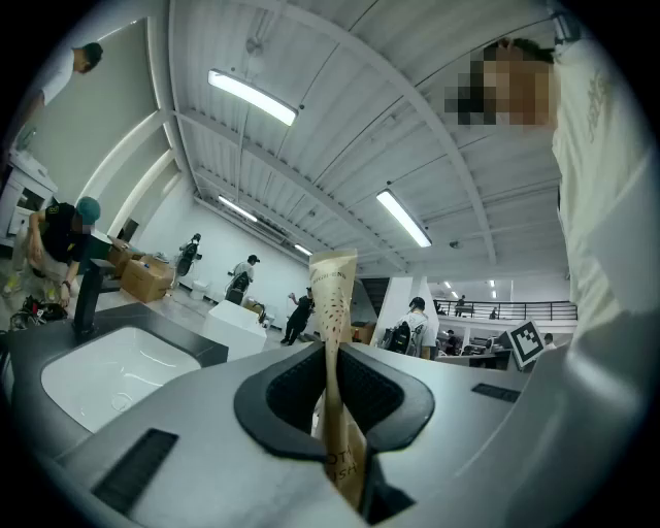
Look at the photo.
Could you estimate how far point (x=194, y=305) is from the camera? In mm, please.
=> About 3063 millimeters
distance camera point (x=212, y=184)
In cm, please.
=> About 322.6 centimeters
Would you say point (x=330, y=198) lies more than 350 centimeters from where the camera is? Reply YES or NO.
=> NO
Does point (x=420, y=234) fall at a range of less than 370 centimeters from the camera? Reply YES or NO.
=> YES
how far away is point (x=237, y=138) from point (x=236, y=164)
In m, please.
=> About 0.597 meters
